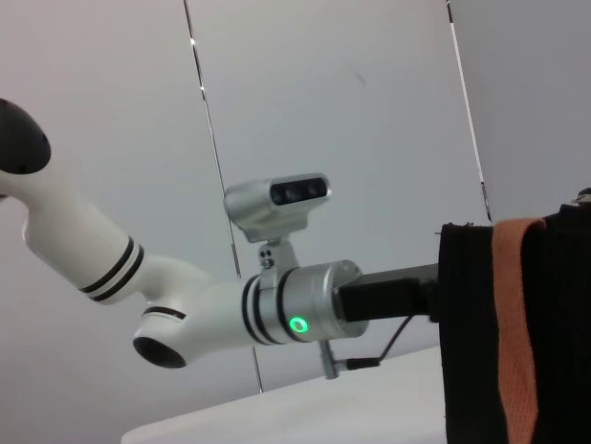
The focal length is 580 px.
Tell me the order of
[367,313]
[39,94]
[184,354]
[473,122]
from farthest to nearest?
[473,122] > [39,94] > [184,354] > [367,313]

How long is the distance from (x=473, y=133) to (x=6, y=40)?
678mm

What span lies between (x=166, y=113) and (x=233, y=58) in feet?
0.411

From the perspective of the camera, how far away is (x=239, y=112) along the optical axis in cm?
83.2

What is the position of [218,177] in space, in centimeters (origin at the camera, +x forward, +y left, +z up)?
(82.1, 10.9, 6.3)

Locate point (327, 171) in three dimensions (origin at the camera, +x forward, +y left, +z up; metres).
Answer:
(0.855, -0.047, 0.074)

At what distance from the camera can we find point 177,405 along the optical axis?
809 mm

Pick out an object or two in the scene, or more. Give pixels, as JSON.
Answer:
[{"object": "bag", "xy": [563, 324]}]

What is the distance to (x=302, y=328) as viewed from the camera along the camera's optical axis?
0.460 meters

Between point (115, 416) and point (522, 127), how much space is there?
680mm

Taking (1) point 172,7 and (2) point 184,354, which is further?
(1) point 172,7

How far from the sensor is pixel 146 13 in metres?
0.813

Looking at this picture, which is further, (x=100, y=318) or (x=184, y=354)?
(x=100, y=318)

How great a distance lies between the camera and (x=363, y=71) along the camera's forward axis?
87.4 cm

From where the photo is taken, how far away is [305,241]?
0.843 m

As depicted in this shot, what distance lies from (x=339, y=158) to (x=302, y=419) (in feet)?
1.225

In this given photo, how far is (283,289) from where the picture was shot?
472 millimetres

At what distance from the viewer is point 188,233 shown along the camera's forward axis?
31.85 inches
